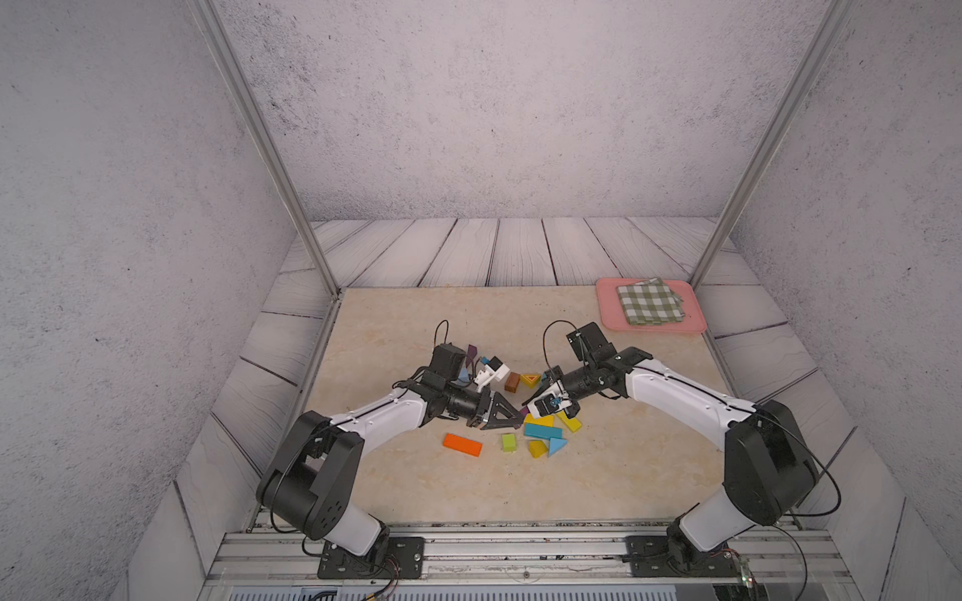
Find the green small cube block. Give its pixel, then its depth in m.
(509, 441), 0.880 m
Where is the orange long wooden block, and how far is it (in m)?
(451, 441), 0.915 m
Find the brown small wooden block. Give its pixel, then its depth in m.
(512, 383), 0.995 m
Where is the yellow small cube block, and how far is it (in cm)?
(537, 448), 87.4 cm
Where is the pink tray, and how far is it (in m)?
(610, 302), 1.199 m
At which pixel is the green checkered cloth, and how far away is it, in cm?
(648, 301), 118.0 cm
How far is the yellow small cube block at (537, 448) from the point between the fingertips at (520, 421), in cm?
14.4
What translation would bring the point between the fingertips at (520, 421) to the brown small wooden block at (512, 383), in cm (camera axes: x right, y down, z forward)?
-0.6, -3.8, 22.3
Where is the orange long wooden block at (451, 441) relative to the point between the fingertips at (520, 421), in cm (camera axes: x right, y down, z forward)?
-15.7, 8.8, 14.3
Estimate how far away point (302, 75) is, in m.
0.81
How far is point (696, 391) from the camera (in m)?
0.54
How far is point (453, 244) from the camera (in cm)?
115.1
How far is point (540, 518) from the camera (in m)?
0.80
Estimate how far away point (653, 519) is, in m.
0.81
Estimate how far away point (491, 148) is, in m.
0.93
